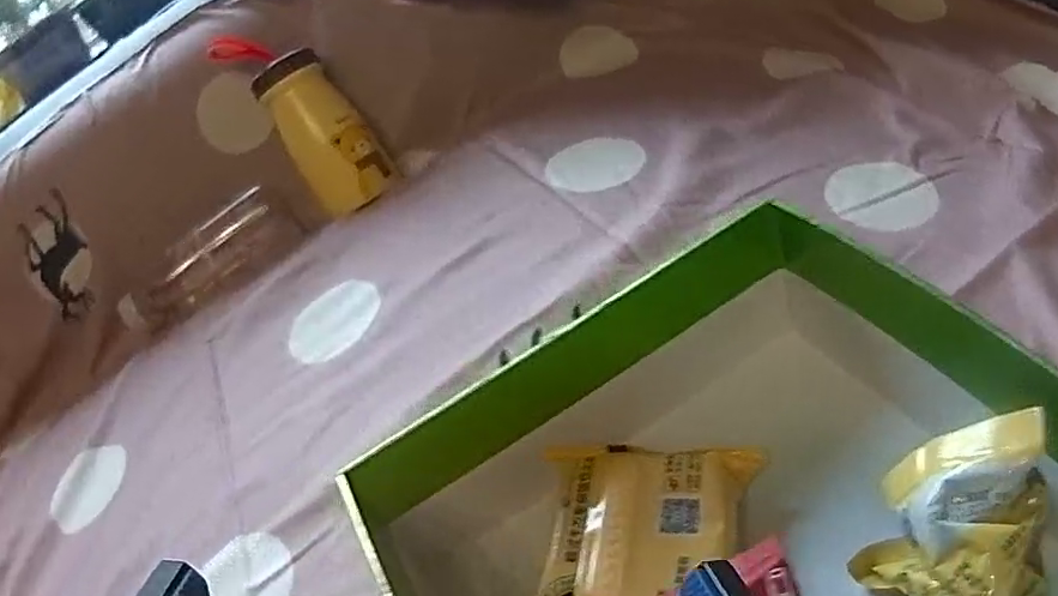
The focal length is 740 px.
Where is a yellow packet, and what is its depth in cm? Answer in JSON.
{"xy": [628, 554], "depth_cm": 23.2}
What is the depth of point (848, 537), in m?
0.23
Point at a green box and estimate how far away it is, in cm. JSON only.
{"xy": [790, 223], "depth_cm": 25.9}
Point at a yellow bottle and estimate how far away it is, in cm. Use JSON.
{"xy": [326, 142], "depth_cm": 54.4}
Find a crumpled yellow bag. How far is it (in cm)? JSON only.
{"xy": [962, 531], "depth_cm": 16.5}
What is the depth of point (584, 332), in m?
0.26
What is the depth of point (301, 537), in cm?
34.4
